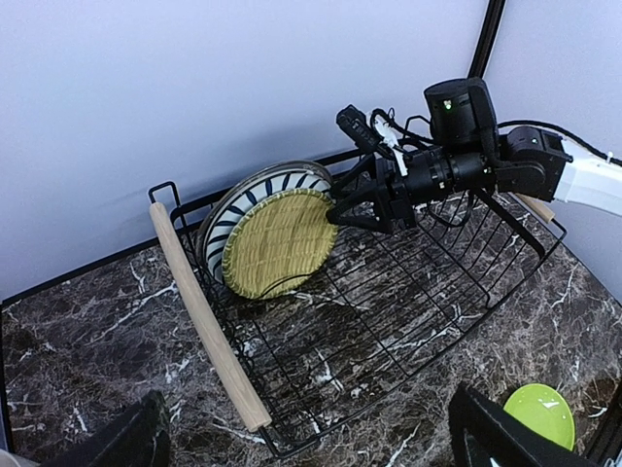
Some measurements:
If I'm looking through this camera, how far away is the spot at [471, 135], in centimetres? 30.2 centimetres from the camera.
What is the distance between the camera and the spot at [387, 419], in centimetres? Estimated at 37.7 centimetres.
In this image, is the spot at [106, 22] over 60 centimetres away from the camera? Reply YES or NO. NO.
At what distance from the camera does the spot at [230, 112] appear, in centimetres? Roughly 49.8 centimetres from the viewpoint.
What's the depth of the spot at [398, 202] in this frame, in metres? 0.348 metres or so.
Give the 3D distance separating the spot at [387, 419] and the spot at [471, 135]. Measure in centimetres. That's roughly 35.5 centimetres.
